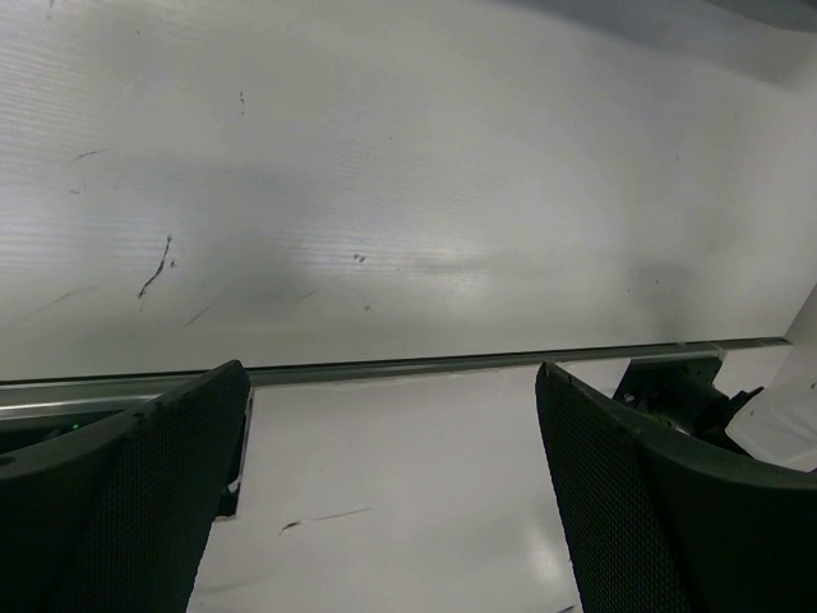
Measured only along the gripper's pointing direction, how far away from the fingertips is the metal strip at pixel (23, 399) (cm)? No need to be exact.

About 5 cm along the axis.

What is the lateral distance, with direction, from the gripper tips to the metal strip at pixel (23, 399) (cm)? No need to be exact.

That's 21 cm to the left.

